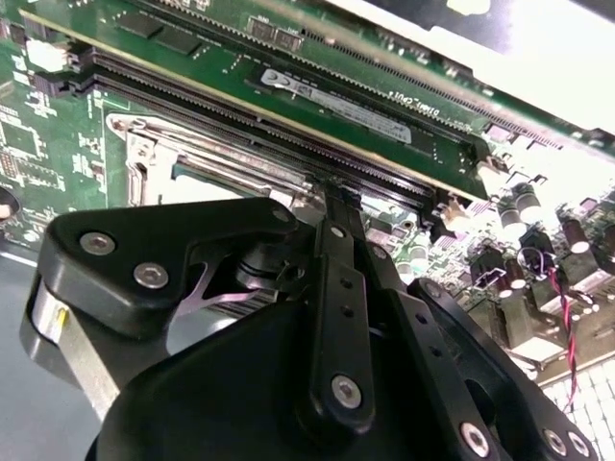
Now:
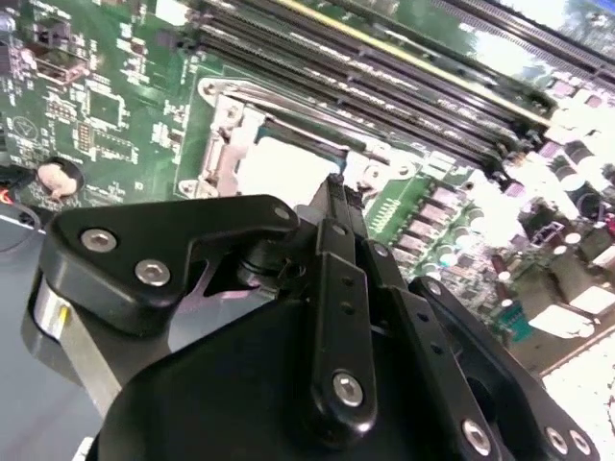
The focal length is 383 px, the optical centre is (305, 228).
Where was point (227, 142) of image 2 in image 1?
[145, 177]
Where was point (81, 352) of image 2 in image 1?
on the gripper
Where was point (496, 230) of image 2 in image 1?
[440, 268]
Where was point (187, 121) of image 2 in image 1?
[105, 153]
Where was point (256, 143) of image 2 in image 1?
[173, 179]
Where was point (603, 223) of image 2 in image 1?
[545, 276]
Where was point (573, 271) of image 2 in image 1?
[521, 313]
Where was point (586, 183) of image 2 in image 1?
[537, 226]
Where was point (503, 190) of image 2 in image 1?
[432, 240]
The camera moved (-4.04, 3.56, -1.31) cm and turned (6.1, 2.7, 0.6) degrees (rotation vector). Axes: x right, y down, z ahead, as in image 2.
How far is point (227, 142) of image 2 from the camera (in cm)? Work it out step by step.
Same point in image 1: (145, 177)
Lens distortion: small
Corrected for the turn = (145, 177) rotated by (-6.1, -2.7, -0.6) degrees = (124, 219)
Shift in x = 124 - 227 = -103 px
Pixels from centre = 124 - 305 = -181 px
Depth = (focal length * move right - pixels from centre * move ahead) / shift = (383 * (-4.04) - (-181) * (-1.31)) / (-103) = (-1547.32 - 237.11) / (-103) = -1784.43 / (-103) = 17.3 cm
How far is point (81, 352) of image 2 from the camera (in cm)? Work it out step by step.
Same point in image 1: it moves with the camera, so can't triangulate
Depth by eye ~ 7.0 cm
